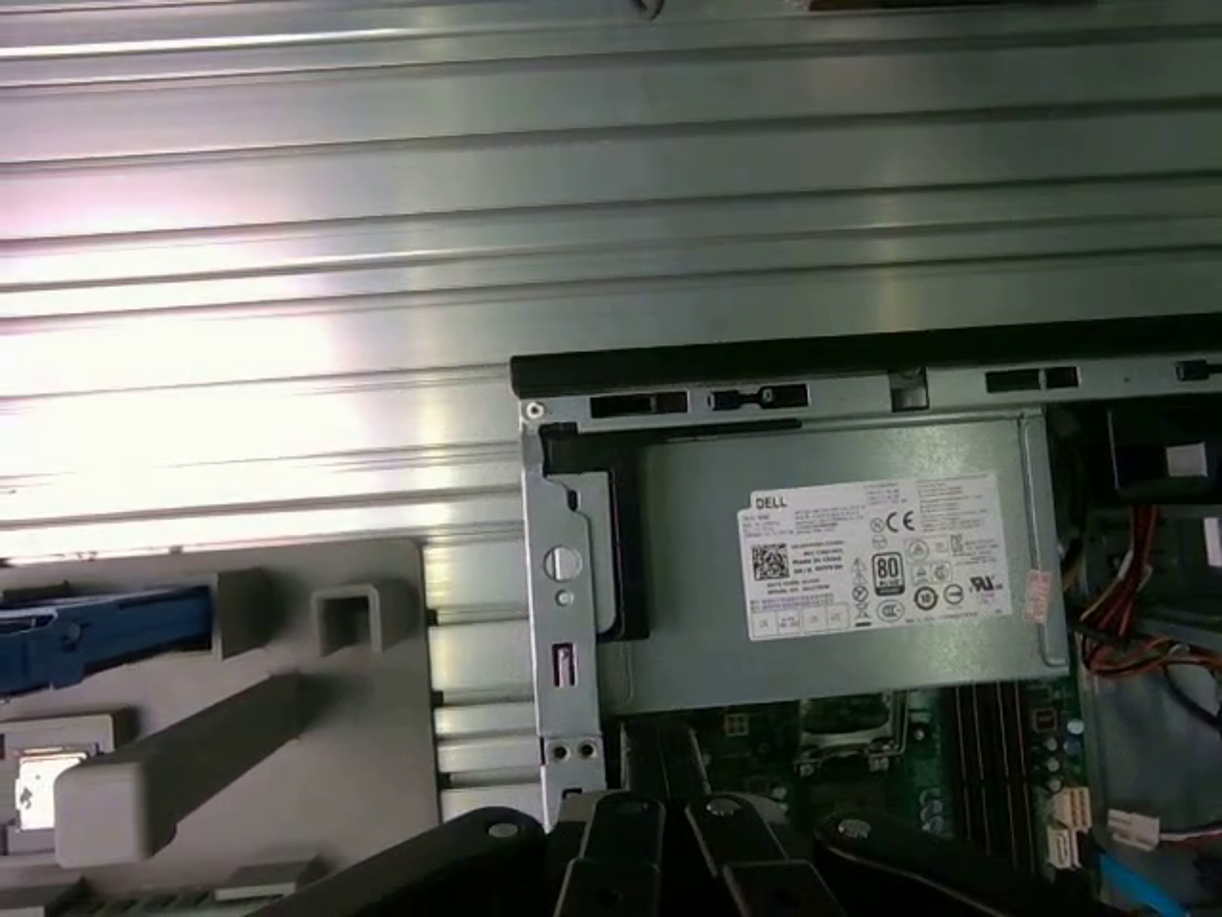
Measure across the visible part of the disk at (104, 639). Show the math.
True span ≈ 2.6 cm
Opposite edges: (96, 595), (110, 668)
Span in the image = √((110 − 96)² + (668 − 595)²) = 74 px
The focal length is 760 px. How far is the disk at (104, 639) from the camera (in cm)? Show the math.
Depth = focal length × true span ÷ span in the image = 760 × 2.6 ÷ 74 = 26.7 cm
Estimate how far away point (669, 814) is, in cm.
11.7
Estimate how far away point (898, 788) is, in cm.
35.0
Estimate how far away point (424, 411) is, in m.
0.374
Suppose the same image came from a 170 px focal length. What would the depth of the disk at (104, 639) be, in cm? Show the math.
Depth = focal length × true span ÷ span in the image = 170 × 2.6 ÷ 74 = 6.0 cm
